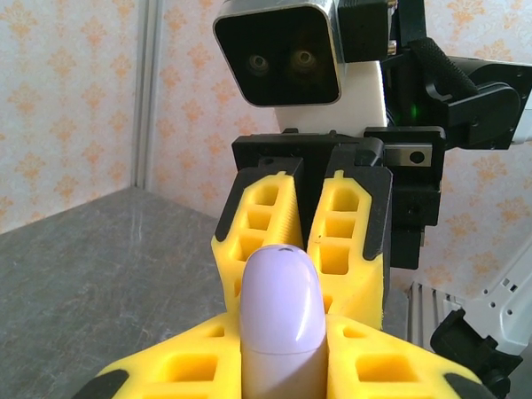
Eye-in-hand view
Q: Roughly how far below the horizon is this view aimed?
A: about 23°
